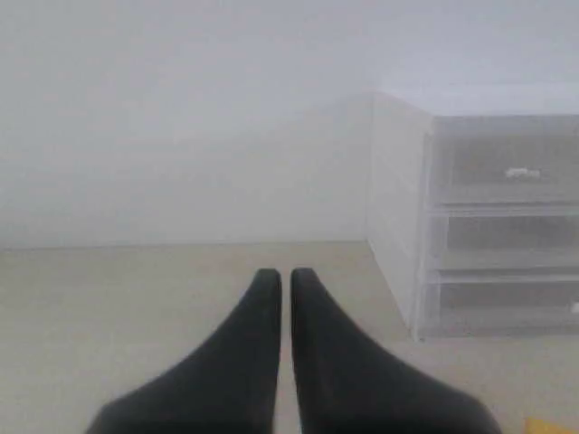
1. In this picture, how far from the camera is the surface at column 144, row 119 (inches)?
25.2 in.
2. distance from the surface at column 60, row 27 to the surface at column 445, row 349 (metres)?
0.615 m.
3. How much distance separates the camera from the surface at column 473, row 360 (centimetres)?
44.8 cm.
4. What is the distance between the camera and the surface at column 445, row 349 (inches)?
18.3 in.
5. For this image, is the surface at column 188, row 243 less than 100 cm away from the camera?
Yes.
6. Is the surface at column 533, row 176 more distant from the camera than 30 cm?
Yes.
